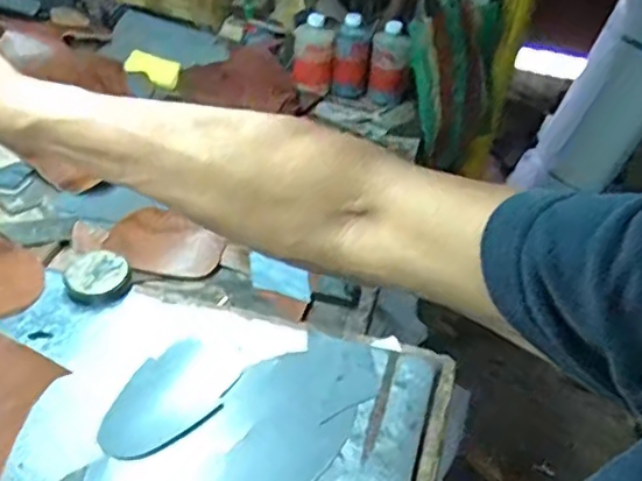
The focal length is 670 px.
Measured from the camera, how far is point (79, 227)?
3.083ft

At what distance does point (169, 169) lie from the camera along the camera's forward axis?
1.306 ft

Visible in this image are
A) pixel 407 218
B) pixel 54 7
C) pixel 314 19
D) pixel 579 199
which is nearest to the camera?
pixel 579 199

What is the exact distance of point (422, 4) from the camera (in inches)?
47.78

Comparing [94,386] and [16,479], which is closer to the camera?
[16,479]

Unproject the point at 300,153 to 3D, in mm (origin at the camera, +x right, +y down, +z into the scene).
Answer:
(-12, -50, 385)

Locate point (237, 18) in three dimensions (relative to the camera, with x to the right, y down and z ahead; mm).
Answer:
(-180, -476, 1444)

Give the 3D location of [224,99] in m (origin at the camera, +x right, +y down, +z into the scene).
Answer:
(-0.187, -0.273, 1.302)

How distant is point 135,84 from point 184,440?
2.754ft

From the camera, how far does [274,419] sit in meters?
0.688

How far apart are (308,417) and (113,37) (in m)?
0.996

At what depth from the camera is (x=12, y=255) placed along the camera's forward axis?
0.864 m

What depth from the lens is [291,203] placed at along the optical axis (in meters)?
0.377

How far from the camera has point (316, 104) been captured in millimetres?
1327

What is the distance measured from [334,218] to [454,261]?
8.1 centimetres

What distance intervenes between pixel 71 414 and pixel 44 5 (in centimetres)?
113.0

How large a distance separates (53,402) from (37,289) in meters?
0.174

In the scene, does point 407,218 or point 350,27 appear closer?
point 407,218

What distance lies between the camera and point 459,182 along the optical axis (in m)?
0.351

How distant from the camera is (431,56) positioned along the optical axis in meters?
1.222

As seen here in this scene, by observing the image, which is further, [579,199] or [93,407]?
[93,407]

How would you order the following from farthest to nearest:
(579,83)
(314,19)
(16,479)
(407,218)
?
(579,83) → (314,19) → (16,479) → (407,218)

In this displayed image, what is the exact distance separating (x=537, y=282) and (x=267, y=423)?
0.458m
